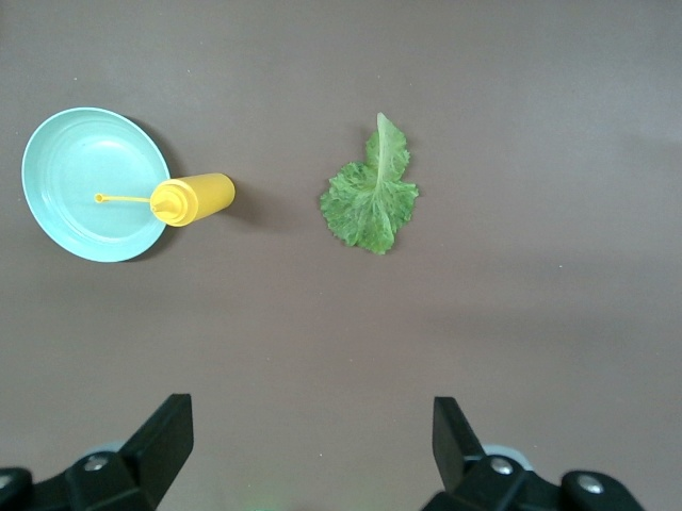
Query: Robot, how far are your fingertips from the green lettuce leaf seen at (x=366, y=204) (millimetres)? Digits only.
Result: 391
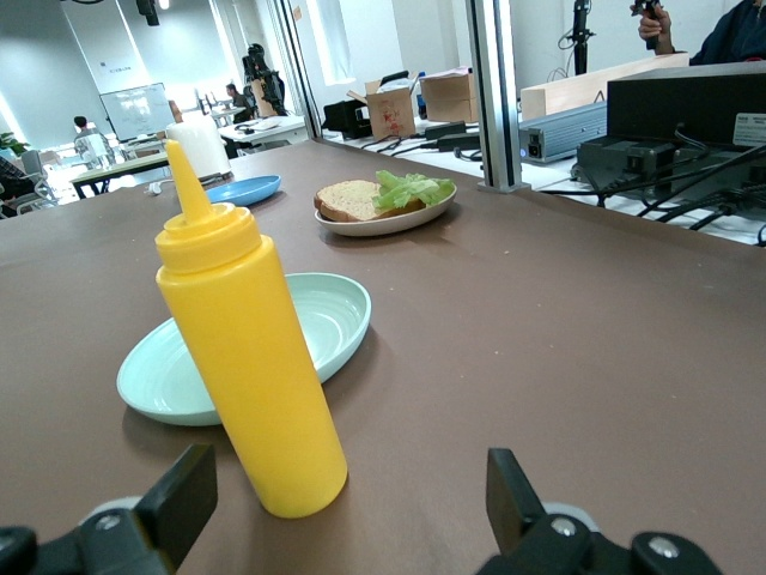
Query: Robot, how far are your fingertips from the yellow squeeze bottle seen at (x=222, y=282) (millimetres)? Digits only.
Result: 80
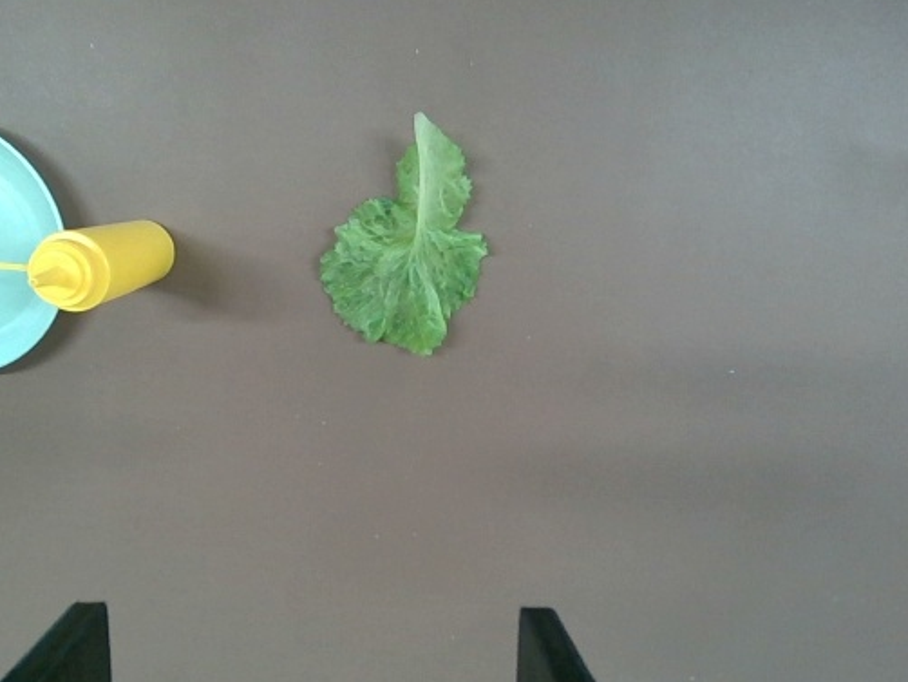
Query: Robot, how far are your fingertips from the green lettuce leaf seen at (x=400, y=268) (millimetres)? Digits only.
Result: 390
